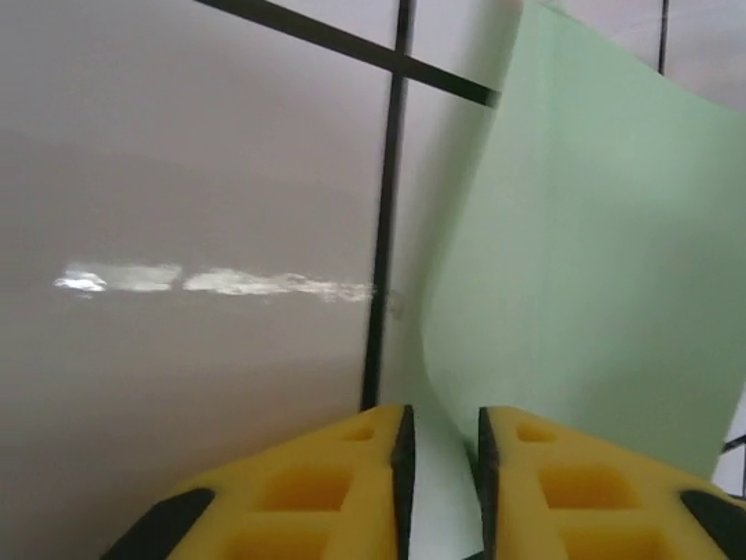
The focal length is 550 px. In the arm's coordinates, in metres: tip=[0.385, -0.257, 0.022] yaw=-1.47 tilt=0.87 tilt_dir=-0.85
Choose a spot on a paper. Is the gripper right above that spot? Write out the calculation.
Paper: pixel (611, 262)
Where the gripper would land: (402, 414)
Gap right in the image: about 0.071 m
Gap up in the image: about 0.026 m
Image right, in the arm's axes = (cos(yaw), sin(yaw)) = (cos(-1.47), sin(-1.47)) = (0.101, -0.995)
Image up, in the arm's axes = (-sin(yaw), cos(yaw)) = (0.995, 0.101)
Move = gap right * image right + gap up * image up = 0.071 * (0.101, -0.995) + 0.026 * (0.995, 0.101) = (0.033, -0.068) m
New position = tip + move = (0.385, -0.257) + (0.033, -0.068) = (0.418, -0.325) m
Length of the move = sqrt(0.033^2 + (-0.068)^2) = 0.076 m
Lined up (within 0.02 m)? 0.076 >= 0.02, so no
